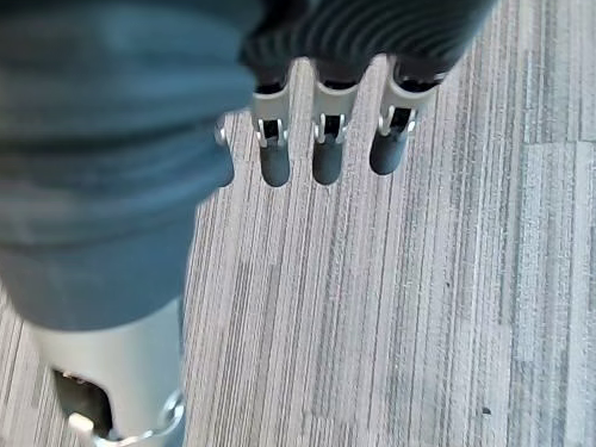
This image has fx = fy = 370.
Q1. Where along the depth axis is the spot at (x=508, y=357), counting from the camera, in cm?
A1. 54.1 cm.

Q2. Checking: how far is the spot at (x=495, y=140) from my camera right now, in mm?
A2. 598 mm.

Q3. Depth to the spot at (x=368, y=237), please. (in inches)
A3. 24.3 in.

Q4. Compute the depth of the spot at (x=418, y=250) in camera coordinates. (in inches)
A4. 23.5 in.

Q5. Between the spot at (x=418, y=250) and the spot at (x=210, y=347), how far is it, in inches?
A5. 15.9 in.

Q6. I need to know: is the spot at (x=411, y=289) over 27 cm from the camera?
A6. Yes.

